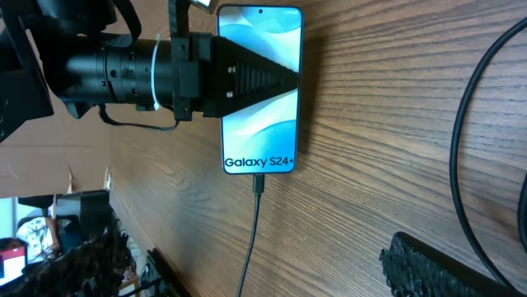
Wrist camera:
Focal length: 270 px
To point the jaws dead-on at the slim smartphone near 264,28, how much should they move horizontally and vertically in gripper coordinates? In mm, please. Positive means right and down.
(2, -69)
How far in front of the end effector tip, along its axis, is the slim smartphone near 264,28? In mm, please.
175
